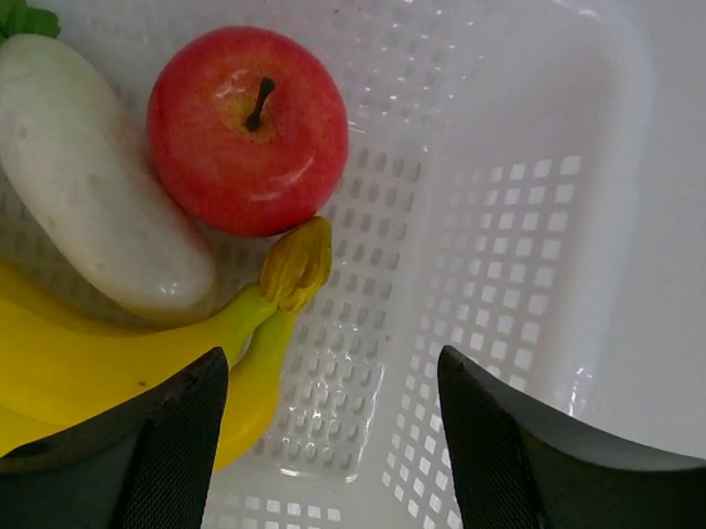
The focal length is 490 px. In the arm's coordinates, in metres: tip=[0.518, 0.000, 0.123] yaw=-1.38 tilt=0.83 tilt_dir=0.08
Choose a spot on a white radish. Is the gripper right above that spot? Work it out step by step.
White radish: at (93, 194)
Where the gripper would land: (304, 311)
Error right in the picture: about -0.084 m
Error up in the picture: about 0.053 m
Picture right, in the arm's axes = (cos(yaw), sin(yaw)) = (cos(-1.38), sin(-1.38)) = (0.190, -0.982)
Picture up, in the arm's axes = (-sin(yaw), cos(yaw)) = (0.982, 0.190)
Move = error right * picture right + error up * picture up = -0.084 * (0.190, -0.982) + 0.053 * (0.982, 0.190) = (0.036, 0.093) m
Goal = tip + move = (0.518, 0.000) + (0.036, 0.093) = (0.554, 0.093) m
Distance to move = sqrt(0.036^2 + 0.093^2) = 0.100 m
Lined up (within 0.02 m)? 0.100 >= 0.02, so no
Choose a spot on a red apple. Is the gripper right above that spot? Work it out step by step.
Red apple: at (248, 131)
Where the gripper would land: (304, 311)
Error right in the picture: about -0.024 m
Error up in the picture: about 0.074 m
Picture right, in the arm's axes = (cos(yaw), sin(yaw)) = (cos(-1.38), sin(-1.38)) = (0.190, -0.982)
Picture up, in the arm's axes = (-sin(yaw), cos(yaw)) = (0.982, 0.190)
Move = error right * picture right + error up * picture up = -0.024 * (0.190, -0.982) + 0.074 * (0.982, 0.190) = (0.068, 0.038) m
Goal = tip + move = (0.518, 0.000) + (0.068, 0.038) = (0.586, 0.038) m
Distance to move = sqrt(0.068^2 + 0.038^2) = 0.078 m
Lined up (within 0.02 m)? 0.078 >= 0.02, so no
